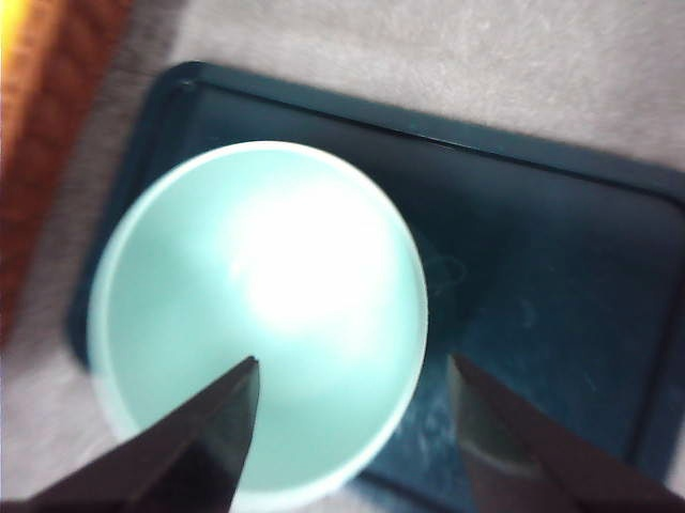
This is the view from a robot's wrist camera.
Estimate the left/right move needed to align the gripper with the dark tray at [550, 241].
7.9 centimeters right
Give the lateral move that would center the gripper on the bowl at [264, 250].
3.9 centimeters left
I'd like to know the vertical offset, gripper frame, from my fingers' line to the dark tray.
0.7 centimeters up
